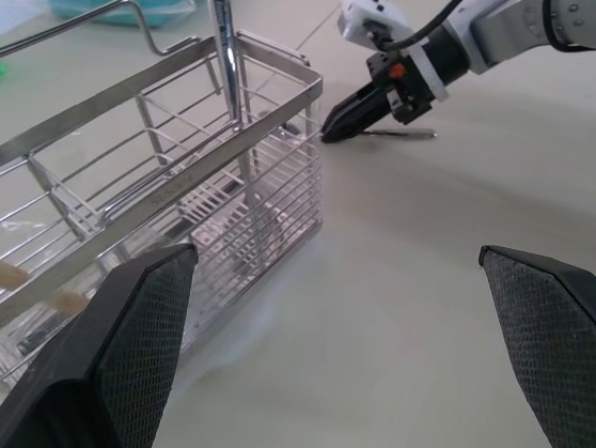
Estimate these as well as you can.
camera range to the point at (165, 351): 8 cm
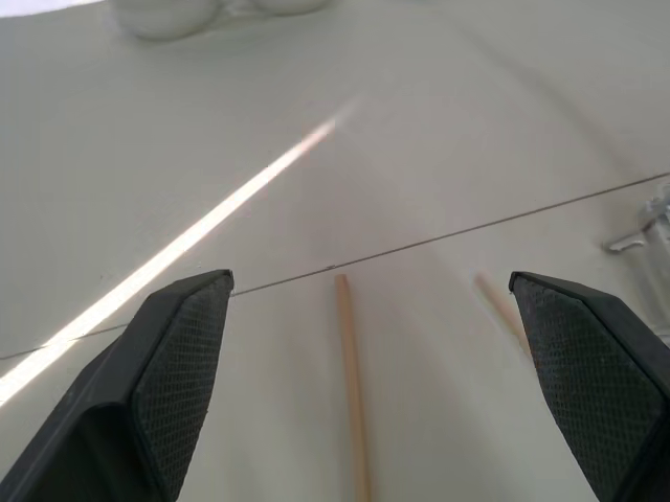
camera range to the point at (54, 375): 22 cm
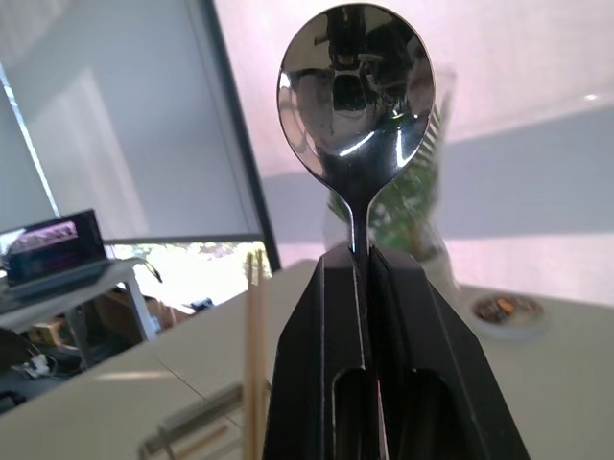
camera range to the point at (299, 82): 11 cm
